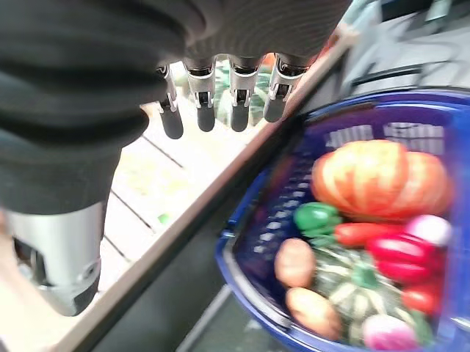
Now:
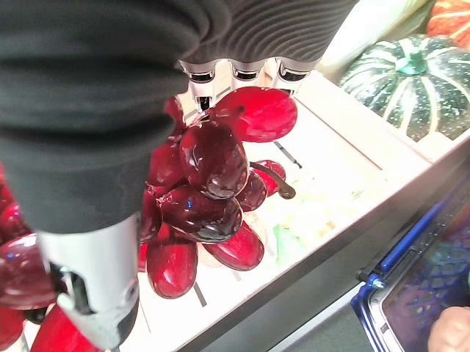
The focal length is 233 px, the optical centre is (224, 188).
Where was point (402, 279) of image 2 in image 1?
[243, 229]
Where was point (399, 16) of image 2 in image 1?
hidden
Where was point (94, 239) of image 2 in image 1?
on the gripper
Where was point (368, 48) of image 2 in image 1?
hidden
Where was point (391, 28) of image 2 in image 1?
hidden
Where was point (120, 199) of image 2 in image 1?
on the gripper
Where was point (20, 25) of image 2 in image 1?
on the gripper
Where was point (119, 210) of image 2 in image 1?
on the gripper
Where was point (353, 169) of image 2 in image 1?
[207, 157]
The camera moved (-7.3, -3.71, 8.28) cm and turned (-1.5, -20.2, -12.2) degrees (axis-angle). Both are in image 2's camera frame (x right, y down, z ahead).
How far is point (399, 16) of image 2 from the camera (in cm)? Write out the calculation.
Match in image 1: hidden, so can't triangulate
Depth by eye ≈ 41.1 cm
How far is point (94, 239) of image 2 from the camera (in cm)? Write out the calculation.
Match in image 1: it moves with the camera, so can't triangulate
Depth by eye ≈ 6.7 cm
